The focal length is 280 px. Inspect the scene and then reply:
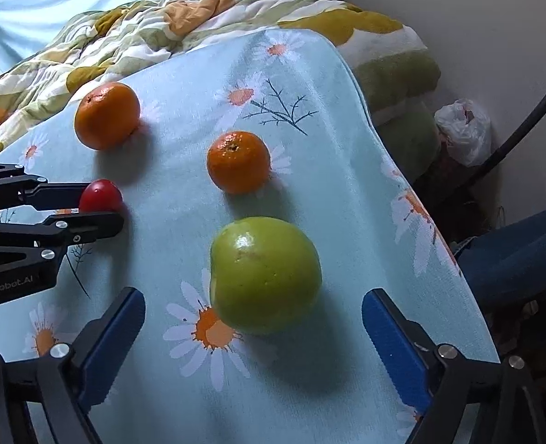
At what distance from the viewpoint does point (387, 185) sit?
0.123m

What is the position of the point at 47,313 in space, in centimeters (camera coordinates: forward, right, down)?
(14.9, -16.3, 6.9)

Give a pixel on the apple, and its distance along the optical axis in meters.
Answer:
(264, 274), 0.104 meters

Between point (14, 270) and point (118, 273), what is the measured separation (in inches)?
3.21

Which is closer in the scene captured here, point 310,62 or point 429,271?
point 429,271

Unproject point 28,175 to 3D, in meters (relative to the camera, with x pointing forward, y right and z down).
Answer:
(0.135, -0.164, -0.030)

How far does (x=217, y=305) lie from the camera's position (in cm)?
11.4

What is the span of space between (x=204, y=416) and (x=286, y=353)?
0.188 feet

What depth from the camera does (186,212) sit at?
0.563ft

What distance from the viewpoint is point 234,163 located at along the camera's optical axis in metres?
0.149

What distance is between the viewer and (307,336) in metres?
0.136

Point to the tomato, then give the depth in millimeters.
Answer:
(99, 196), 155 millimeters

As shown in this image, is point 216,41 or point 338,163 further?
point 216,41

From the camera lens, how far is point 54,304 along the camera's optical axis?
0.152 m

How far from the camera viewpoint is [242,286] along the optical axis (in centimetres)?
10.5

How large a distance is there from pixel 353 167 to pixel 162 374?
0.543ft

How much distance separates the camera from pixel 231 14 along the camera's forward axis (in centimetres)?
60.4

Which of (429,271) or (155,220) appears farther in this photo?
(155,220)

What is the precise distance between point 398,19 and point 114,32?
90.9 centimetres
